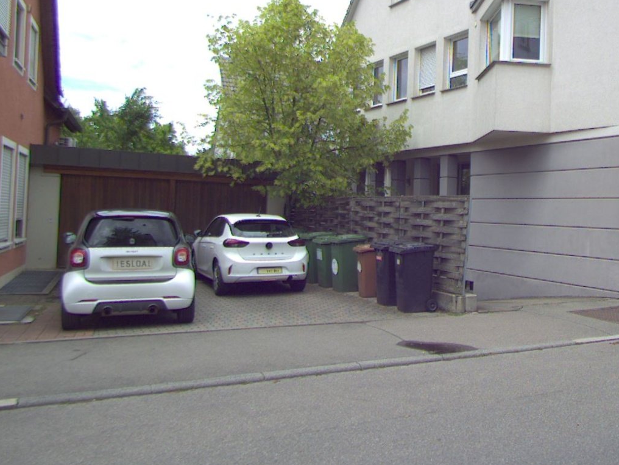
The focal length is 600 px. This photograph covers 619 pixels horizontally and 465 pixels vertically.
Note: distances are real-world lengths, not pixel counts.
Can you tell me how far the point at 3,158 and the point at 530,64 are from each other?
34.7ft

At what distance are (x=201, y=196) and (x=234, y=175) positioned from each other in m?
1.13

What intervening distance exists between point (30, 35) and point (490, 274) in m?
11.7

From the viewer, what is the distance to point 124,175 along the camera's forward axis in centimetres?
1543

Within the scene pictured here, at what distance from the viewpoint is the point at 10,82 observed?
1240 cm

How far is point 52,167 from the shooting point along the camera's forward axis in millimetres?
14766

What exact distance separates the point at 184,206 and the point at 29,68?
4513 mm

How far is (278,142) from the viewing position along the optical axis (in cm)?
1385

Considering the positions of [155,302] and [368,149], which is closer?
[155,302]

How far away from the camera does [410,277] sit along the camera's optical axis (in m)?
9.36

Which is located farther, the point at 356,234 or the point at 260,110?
the point at 260,110

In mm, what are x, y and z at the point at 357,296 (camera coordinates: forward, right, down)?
(10496, 865, 1072)

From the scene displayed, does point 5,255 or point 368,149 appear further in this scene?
point 368,149

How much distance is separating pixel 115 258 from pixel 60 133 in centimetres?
1049

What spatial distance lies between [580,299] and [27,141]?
12.1 metres

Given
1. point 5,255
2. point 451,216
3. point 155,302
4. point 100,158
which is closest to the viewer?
point 155,302

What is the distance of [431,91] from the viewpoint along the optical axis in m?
15.3

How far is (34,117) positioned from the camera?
15526 mm

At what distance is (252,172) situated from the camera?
16304 mm

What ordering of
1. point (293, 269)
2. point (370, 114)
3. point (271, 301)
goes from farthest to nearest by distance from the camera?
1. point (370, 114)
2. point (293, 269)
3. point (271, 301)

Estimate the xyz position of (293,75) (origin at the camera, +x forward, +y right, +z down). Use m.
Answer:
(13.89, -0.34, -3.47)

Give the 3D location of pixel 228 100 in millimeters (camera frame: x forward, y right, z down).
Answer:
(14809, -1902, -3078)

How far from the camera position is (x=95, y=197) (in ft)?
50.1
